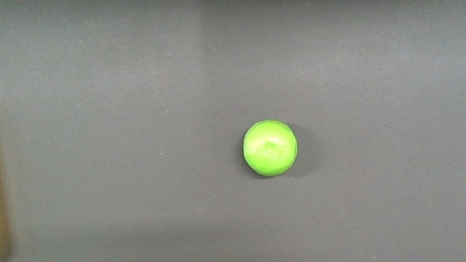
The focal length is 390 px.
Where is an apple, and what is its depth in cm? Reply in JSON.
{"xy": [269, 148], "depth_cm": 51.7}
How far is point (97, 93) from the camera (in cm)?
58.1
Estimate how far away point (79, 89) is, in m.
0.581
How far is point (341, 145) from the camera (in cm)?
58.6
